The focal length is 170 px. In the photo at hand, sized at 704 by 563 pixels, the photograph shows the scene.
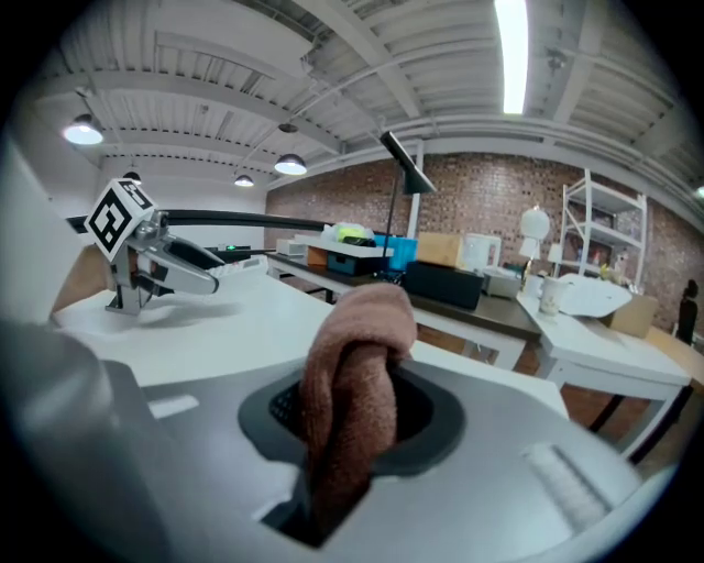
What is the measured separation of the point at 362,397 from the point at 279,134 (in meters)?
4.347

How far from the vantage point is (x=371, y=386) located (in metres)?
0.070

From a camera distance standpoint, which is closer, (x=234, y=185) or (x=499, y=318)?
(x=499, y=318)

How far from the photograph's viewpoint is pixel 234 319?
7.93 inches

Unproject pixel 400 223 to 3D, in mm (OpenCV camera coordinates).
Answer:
(762, -830, 2571)

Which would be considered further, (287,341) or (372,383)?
(287,341)

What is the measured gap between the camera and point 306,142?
3.092m

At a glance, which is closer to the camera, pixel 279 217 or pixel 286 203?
pixel 279 217

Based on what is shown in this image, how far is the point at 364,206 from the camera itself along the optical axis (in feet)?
9.714

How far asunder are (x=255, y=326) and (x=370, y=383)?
19.0 cm

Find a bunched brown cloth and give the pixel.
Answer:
[352,407]

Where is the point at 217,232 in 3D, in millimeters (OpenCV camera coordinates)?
(-4331, -1348, 4322)

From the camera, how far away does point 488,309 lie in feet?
1.164

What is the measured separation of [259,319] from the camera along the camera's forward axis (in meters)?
0.215

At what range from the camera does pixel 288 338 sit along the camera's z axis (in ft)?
0.617

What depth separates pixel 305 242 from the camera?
65.8cm

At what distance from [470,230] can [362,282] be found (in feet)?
7.233

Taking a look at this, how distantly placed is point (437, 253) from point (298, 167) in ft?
8.799
